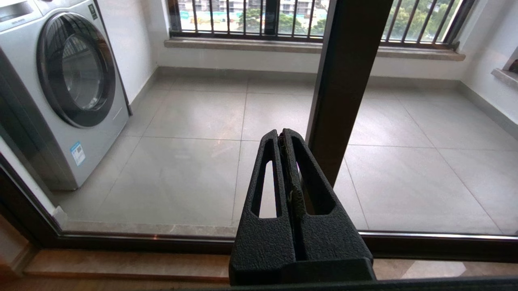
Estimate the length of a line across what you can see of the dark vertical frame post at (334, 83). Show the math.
Physical size ~ 10.5 cm
Opposite edges: (316, 78), (363, 93)
Apparent size = sqrt((363 - 316)**2 + (93 - 78)**2) = 49 px
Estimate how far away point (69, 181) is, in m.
1.202
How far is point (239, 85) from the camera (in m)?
2.065
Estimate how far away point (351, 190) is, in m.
1.318
